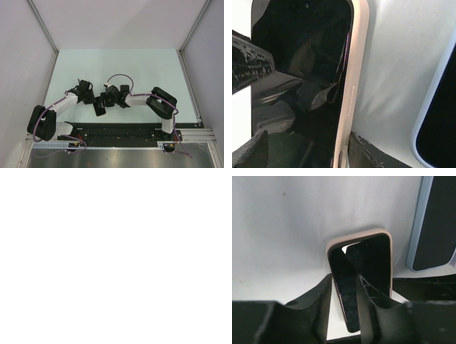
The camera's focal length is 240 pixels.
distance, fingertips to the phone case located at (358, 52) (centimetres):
5.9
